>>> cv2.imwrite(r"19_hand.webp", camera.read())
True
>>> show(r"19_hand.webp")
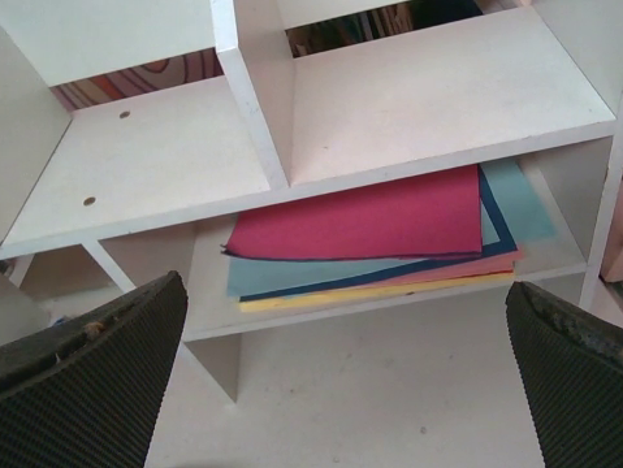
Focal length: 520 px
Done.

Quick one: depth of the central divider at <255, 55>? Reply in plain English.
The central divider at <255, 55> lies at roughly 268 mm from the camera.
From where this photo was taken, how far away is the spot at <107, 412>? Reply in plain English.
Measured from the camera, the spot at <107, 412> is 107 mm away.
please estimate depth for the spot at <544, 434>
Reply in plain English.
Seen from the camera, the spot at <544, 434> lies at a depth of 119 mm.
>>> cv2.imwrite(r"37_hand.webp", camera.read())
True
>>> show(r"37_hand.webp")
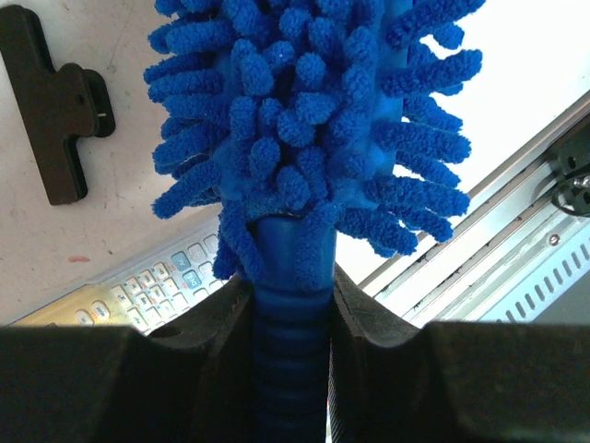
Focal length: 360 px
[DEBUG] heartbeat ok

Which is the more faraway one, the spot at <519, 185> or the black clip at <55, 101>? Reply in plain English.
Of the spot at <519, 185> and the black clip at <55, 101>, the more remote from the camera is the spot at <519, 185>.
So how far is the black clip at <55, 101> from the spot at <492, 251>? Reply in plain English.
The straight-line distance between the black clip at <55, 101> and the spot at <492, 251> is 312 mm.
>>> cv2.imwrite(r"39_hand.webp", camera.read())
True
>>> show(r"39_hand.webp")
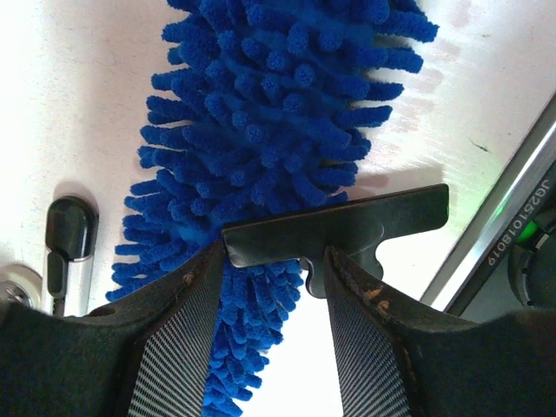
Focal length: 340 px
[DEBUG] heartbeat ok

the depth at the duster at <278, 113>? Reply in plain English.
The estimated depth of the duster at <278, 113> from the camera is 131 mm.
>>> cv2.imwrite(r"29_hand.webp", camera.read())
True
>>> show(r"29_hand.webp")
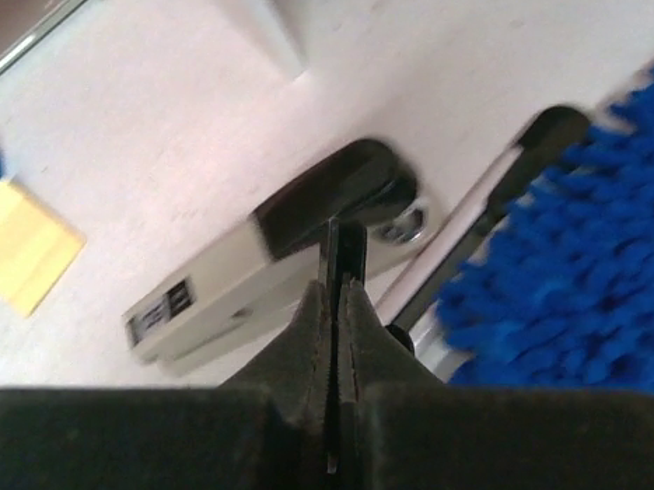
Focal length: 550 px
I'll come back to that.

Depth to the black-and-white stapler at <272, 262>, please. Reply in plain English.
The black-and-white stapler at <272, 262> sits 215 mm from the camera.
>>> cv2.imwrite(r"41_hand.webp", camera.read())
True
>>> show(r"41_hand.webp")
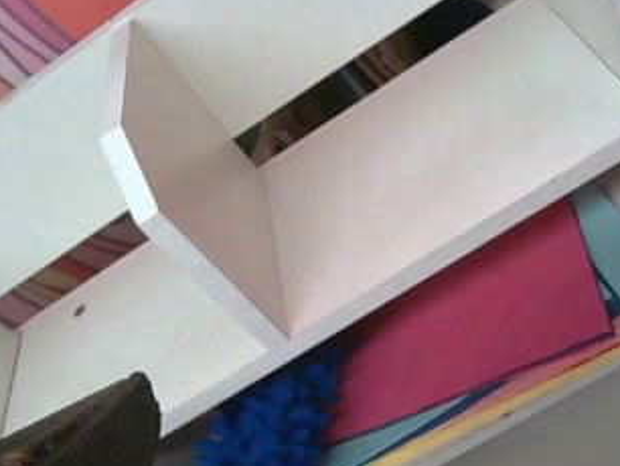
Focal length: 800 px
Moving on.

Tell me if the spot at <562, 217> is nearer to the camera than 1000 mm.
Yes.
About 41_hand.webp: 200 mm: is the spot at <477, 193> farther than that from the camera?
Yes.
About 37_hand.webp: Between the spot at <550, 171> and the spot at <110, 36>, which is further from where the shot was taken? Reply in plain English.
As for the spot at <110, 36> and the spot at <550, 171>, the farther away is the spot at <550, 171>.
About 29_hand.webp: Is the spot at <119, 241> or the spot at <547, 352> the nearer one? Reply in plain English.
Out of the spot at <119, 241> and the spot at <547, 352>, closest to the camera is the spot at <547, 352>.
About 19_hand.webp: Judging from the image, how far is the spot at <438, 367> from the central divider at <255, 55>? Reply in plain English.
The segment joining the spot at <438, 367> and the central divider at <255, 55> has a length of 323 mm.
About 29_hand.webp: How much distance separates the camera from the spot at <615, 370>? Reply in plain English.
Along the camera's viewing axis, the spot at <615, 370> is 179 mm out.
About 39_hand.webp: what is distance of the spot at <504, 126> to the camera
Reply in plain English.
The distance between the lens and the spot at <504, 126> is 146 mm.
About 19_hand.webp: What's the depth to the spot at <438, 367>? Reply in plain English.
Along the camera's viewing axis, the spot at <438, 367> is 462 mm out.
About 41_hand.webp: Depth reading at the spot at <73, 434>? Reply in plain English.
The spot at <73, 434> has a depth from the camera of 118 mm.
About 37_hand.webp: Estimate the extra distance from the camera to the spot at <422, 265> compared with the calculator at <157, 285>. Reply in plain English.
Along the optical axis, the spot at <422, 265> lies beyond the calculator at <157, 285> by 61 mm.
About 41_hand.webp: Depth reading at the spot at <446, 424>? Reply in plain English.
The distance between the lens and the spot at <446, 424> is 429 mm.
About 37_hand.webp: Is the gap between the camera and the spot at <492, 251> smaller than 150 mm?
No.
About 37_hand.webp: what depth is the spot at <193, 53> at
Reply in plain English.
The distance from the camera to the spot at <193, 53> is 101 mm.
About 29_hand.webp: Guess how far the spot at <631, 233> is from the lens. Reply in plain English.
The spot at <631, 233> is at a depth of 187 mm.
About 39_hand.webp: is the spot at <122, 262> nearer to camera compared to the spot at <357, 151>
No.
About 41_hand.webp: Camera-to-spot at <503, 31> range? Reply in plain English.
Relative to the camera, the spot at <503, 31> sits at a depth of 424 mm.
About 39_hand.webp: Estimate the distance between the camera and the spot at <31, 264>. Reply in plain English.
From the lens, the spot at <31, 264> is about 219 mm away.
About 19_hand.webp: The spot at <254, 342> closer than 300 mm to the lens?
No.
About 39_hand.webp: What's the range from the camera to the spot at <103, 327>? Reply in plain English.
Seen from the camera, the spot at <103, 327> lies at a depth of 48 mm.
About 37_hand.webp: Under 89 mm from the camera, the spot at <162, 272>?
No.
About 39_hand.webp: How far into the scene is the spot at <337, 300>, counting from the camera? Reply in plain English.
The spot at <337, 300> lies at roughly 116 mm from the camera.
